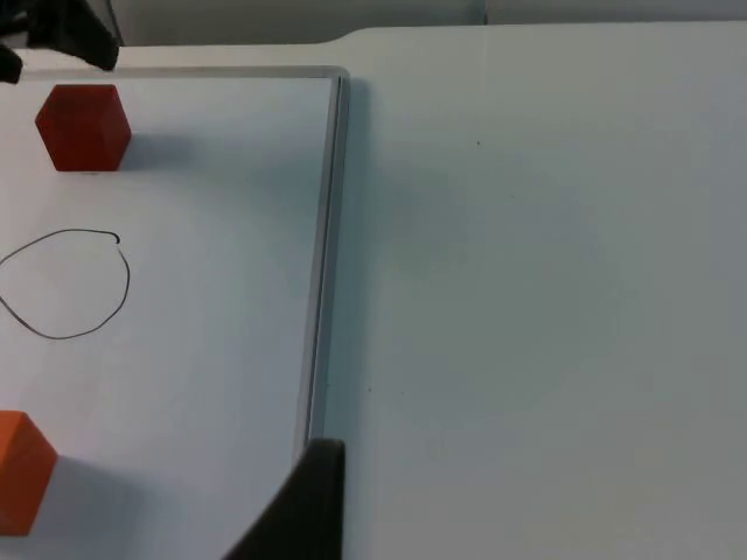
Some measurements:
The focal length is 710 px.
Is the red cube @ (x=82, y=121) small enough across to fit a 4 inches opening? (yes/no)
yes

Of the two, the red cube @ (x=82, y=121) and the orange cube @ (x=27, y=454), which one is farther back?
the red cube

